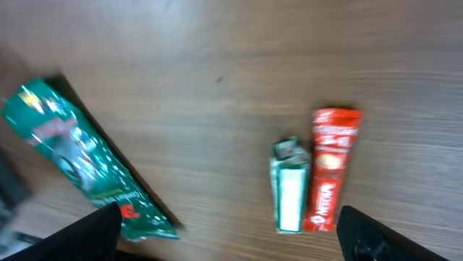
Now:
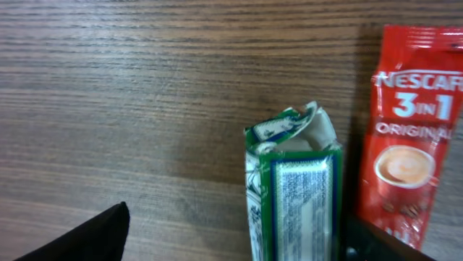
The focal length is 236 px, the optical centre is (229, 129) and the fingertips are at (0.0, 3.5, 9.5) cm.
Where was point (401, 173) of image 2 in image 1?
[328, 164]
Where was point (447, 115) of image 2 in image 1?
[347, 144]
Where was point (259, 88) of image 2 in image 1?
[265, 126]
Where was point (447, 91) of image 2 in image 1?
[347, 135]
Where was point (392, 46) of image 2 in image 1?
[322, 117]
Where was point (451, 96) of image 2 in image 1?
[349, 136]
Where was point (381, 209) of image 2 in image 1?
[321, 175]
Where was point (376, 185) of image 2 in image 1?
[317, 167]
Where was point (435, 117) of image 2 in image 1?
[342, 144]
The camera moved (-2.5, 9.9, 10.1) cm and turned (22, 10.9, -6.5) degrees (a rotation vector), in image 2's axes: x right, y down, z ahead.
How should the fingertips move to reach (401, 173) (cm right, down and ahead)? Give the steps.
Same point in image 1: (328, 164)
Lens distortion: small
Corrected for the turn = (328, 164) rotated by (-22, -10.9, 6.5) degrees = (278, 272)
Disparity in x = 278 - 401 = -123 px
Pixels from centre = 278 - 229 = 49 px
Depth = (focal length × move right - pixels from centre × move ahead) / disparity = (236 × (-2.5) - 49 × 10.1) / (-123) = (-590 - 494.9) / (-123) = -1084.9 / (-123) = 8.8 cm
Right of the camera = (x - centre x) × depth / focal length = (401 - 229) × 8.8 / 236 = 6.4 cm
Down from the camera = (y - centre y) × depth / focal length = (173 - 129) × 8.8 / 236 = 1.6 cm
From the fingertips = (right, down, depth) - fingertips = (6.4, 1.6, 8.8) - (0.0, 3.5, 9.5) = (6.4, -1.9, -0.7) cm
Between the fingers? no
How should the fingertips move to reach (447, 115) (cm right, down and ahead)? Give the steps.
Same point in image 1: (347, 144)
Lens distortion: small
Corrected for the turn = (347, 144) rotated by (-22, -10.9, 6.5) degrees = (297, 249)
Disparity in x = 297 - 447 = -150 px
Pixels from centre = 297 - 229 = 68 px
Depth = (focal length × move right - pixels from centre × move ahead) / disparity = (236 × (-2.5) - 68 × 10.1) / (-150) = (-590 - 686.8) / (-150) = -1276.8 / (-150) = 8.5 cm
Right of the camera = (x - centre x) × depth / focal length = (447 - 229) × 8.5 / 236 = 7.9 cm
Down from the camera = (y - centre y) × depth / focal length = (115 - 129) × 8.5 / 236 = -0.5 cm
From the fingertips = (right, down, depth) - fingertips = (7.9, -0.5, 8.5) - (0.0, 3.5, 9.5) = (7.9, -4.0, -1.0) cm
Between the fingers? no
